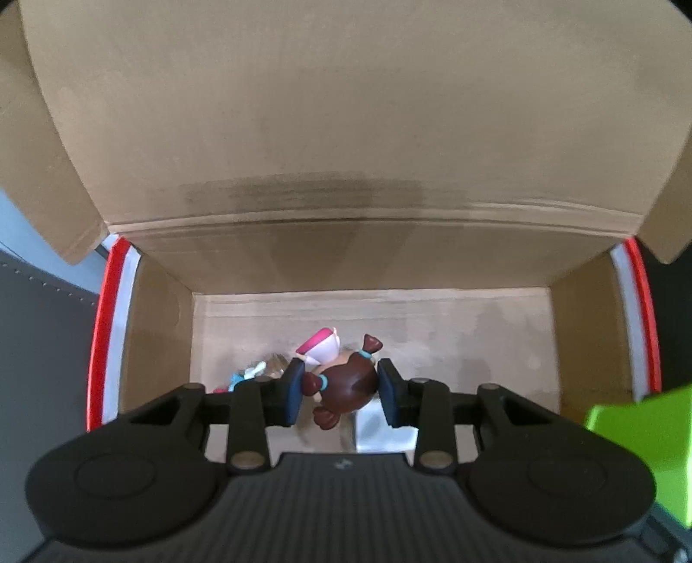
Has the small brown-haired plastic doll figurine got more than 6.2 cm of space between it and the camera? Yes.
Along the viewing direction, how far away is the surface at (286, 324)? Approximately 22.9 cm.
Is the open brown cardboard box @ (346, 130) more than 6 cm from where the picture was taken? Yes.
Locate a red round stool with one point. I don't see the red round stool anywhere in the frame.
Depth to the surface at (466, 287), please. Approximately 23.6 cm.
